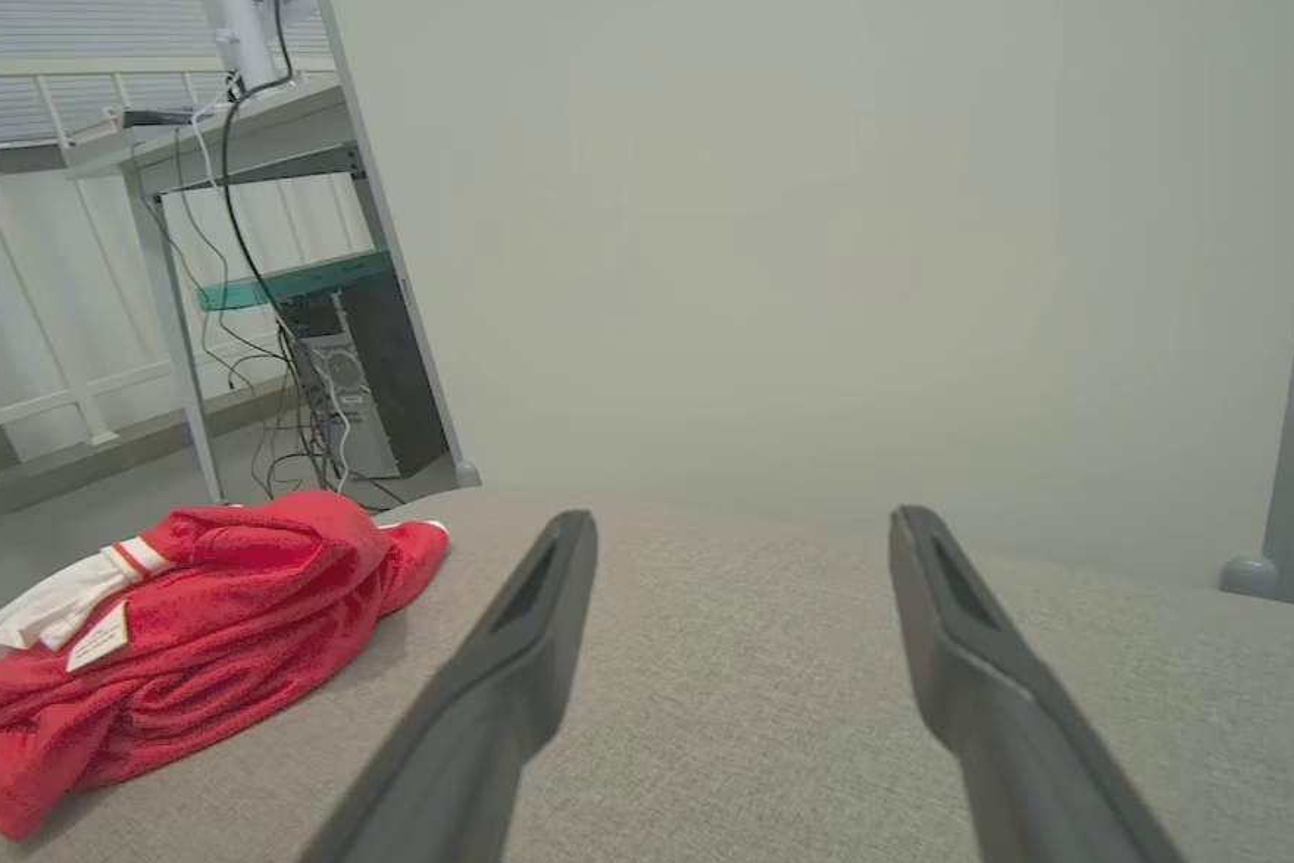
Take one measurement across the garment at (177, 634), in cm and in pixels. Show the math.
Physical span ≈ 10.2 cm
Edge pixels: (127, 540), (231, 736)
Span in pixels = √((231 - 127)² + (736 - 540)²) = 222 px
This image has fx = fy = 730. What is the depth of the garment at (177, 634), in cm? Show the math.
Distance = focal length · physical span / span in pixels = 730 · 10.2 / 222 = 33.5 cm
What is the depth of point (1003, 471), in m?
0.641
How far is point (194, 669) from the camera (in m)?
0.312
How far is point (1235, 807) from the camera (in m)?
0.218
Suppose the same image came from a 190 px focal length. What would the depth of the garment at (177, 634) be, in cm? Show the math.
Distance = focal length · physical span / span in pixels = 190 · 10.2 / 222 = 8.7 cm
